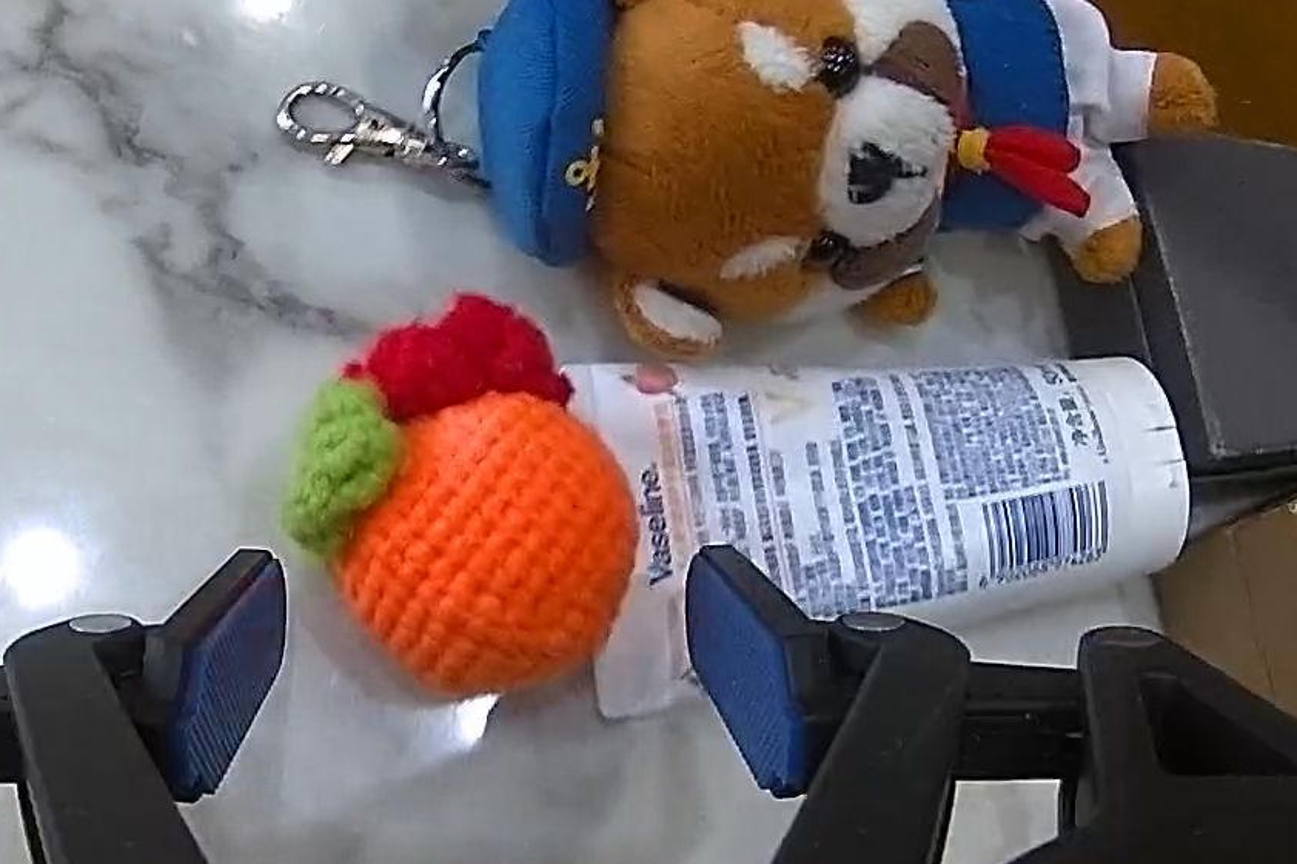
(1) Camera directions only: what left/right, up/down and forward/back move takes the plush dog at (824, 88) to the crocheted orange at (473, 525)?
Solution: Left 5.0 centimeters / down 5.8 centimeters / back 1.2 centimeters
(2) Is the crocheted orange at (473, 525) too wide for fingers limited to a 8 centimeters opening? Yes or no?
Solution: No
